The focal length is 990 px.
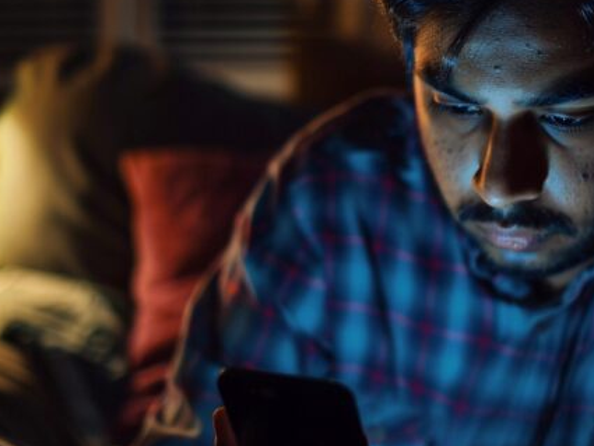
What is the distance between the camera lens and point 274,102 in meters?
1.58

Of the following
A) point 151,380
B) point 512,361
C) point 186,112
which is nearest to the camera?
point 512,361

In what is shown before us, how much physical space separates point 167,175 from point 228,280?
0.46m

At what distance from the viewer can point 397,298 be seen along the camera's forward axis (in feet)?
3.35

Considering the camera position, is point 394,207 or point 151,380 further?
point 151,380

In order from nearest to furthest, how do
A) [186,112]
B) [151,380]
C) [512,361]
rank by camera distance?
[512,361] < [151,380] < [186,112]

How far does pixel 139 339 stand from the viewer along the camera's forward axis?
4.62 ft

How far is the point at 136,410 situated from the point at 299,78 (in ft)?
5.30

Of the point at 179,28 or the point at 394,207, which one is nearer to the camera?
the point at 394,207

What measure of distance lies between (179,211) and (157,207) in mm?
41

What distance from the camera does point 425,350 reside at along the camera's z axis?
3.29 feet

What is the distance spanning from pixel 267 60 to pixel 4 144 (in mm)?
1339

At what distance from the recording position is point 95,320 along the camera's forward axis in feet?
4.85

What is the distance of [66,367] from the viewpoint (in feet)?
4.57

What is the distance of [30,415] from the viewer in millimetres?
1304

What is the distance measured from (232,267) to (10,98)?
0.87 m

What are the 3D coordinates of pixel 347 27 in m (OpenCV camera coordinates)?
(0.14, -0.56, 2.82)

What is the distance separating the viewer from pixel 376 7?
83 centimetres

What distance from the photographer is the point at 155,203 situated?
4.72ft

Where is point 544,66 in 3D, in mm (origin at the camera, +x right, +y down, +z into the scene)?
(186, -118, 731)

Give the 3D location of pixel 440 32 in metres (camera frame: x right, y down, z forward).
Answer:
(0.11, -0.15, 0.76)

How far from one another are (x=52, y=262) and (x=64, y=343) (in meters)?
0.22

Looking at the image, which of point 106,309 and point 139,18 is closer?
point 106,309
